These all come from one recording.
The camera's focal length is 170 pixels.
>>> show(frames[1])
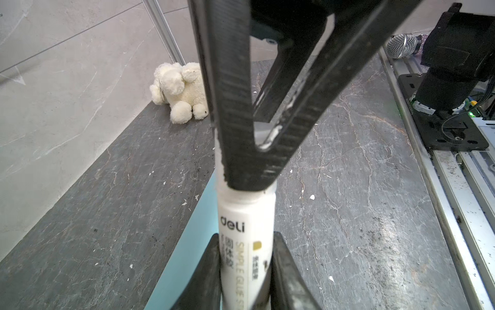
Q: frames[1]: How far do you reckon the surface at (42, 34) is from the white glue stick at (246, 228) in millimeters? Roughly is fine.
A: 626 mm
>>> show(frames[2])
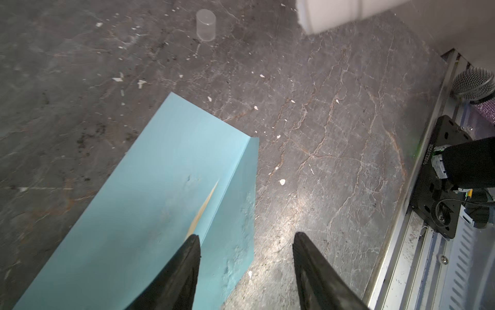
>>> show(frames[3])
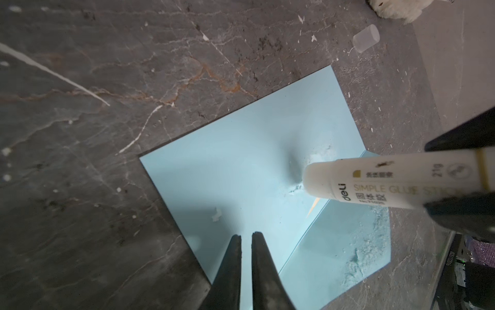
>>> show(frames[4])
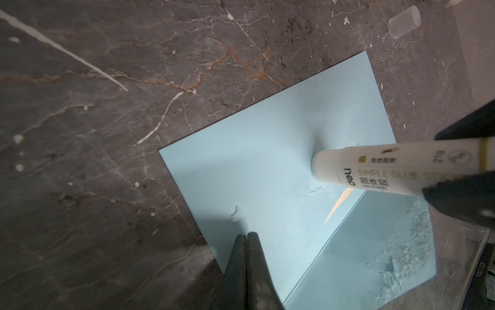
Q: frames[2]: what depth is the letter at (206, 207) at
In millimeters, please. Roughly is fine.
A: 185 mm
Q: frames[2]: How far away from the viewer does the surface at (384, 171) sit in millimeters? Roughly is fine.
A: 258 mm
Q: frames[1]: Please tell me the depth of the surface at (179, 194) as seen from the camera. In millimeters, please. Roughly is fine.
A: 334 mm
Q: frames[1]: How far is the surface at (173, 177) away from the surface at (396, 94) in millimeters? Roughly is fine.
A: 502 mm
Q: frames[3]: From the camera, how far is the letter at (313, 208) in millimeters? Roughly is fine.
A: 153 mm
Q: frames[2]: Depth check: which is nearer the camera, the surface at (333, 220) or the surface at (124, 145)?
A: the surface at (124, 145)
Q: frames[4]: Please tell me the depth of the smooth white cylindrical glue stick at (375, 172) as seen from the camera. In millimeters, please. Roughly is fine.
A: 92 mm
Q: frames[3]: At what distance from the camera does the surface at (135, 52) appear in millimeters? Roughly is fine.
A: 100 mm
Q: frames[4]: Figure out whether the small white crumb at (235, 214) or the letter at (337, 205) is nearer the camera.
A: the small white crumb
